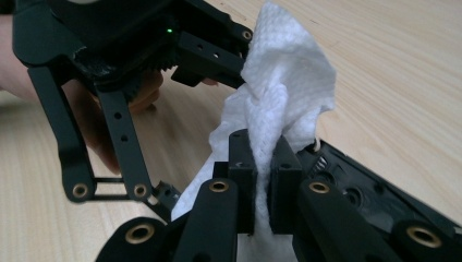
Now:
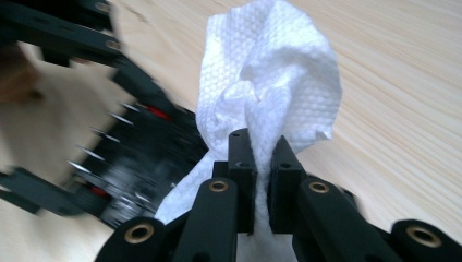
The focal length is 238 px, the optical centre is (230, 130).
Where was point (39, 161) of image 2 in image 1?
[155, 167]
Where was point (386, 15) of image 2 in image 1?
out of view
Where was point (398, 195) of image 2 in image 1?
out of view
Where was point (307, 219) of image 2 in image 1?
on the gripper
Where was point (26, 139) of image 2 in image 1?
[142, 143]
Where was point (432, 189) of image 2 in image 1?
out of view
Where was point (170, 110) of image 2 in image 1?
moved
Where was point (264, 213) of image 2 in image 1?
moved
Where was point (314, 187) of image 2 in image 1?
on the gripper
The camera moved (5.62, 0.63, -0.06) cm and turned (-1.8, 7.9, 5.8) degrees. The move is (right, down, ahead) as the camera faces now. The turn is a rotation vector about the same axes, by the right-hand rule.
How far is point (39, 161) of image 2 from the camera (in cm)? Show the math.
In image 1: (155, 167)
Lens distortion: small
Corrected for the turn = (155, 167) rotated by (1.8, -7.9, -5.8) degrees = (122, 171)
Shift in x = 122 − 39 = 83 px
Pixels from centre = 122 − 230 = -108 px
Depth = (focal length × move right − pixels from centre × move ahead) / shift = (238 × 5.62 − (-108) × (-0.06)) / 83 = (1337.56 − 6.48) / 83 = 1331.08 / 83 = 16.0 cm
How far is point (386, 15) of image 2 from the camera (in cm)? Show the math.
In image 1: out of view, so can't triangulate
Estimated depth ≈ 25.6 cm
